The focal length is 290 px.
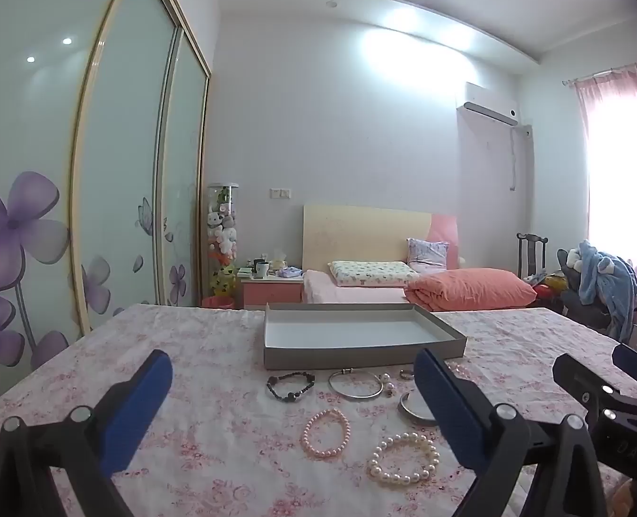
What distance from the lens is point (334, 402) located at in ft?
1.00

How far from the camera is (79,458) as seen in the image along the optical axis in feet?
0.12

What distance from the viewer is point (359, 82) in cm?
231.5

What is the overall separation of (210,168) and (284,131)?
2.286 feet

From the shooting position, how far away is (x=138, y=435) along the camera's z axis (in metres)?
0.07

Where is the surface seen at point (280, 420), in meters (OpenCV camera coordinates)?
(-0.036, 0.167, 0.264)

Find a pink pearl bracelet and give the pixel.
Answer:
(325, 434)

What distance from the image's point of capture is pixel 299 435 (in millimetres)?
246

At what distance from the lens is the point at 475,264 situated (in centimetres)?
270.0

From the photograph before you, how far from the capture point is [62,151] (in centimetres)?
57.1

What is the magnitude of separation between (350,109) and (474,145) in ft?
4.47

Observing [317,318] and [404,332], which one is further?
[317,318]

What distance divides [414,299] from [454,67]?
2601mm

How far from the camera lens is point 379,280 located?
2.02m

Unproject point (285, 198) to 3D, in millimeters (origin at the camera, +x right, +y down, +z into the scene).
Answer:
(-268, -500, 2373)

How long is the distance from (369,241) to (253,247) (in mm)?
980

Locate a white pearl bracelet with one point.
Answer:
[403,458]

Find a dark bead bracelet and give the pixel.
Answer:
[290,385]

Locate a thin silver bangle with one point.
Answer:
(356, 384)

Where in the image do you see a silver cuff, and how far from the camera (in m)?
[414, 408], 0.293 m

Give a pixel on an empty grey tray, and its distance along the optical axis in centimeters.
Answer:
(362, 353), 38.3 centimeters
